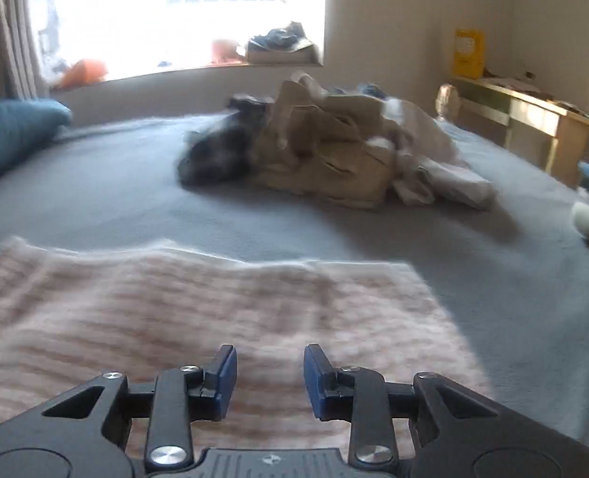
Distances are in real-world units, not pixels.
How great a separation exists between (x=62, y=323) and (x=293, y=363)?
137 mm

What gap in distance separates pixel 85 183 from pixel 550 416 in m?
0.578

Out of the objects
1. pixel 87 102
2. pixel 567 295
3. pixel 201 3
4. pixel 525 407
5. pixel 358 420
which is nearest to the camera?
pixel 358 420

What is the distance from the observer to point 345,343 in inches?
7.36

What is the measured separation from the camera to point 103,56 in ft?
5.013

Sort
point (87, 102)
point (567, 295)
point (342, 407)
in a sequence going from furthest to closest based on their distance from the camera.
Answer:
point (87, 102)
point (567, 295)
point (342, 407)

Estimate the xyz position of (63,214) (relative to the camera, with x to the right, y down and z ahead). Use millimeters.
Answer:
(-278, -36, 367)

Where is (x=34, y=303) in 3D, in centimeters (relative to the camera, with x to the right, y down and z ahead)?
(-17.6, 4.0, 19.2)

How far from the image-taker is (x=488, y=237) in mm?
343

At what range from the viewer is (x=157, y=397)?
76 mm

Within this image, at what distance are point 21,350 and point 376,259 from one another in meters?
0.278

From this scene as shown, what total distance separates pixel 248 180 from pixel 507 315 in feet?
1.049

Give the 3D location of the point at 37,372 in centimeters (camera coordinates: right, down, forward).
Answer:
(-14.1, 7.0, 14.7)

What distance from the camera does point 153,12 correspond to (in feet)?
5.751

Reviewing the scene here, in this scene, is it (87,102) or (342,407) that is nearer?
(342,407)

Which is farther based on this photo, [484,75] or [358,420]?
[484,75]

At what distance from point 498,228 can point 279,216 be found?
0.815ft

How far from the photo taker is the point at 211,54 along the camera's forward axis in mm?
1548

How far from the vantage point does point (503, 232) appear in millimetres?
353

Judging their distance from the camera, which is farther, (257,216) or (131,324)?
(257,216)

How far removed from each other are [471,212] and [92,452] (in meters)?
0.426

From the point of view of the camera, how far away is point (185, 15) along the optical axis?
1800 mm

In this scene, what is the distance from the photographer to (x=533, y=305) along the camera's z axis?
0.841 feet
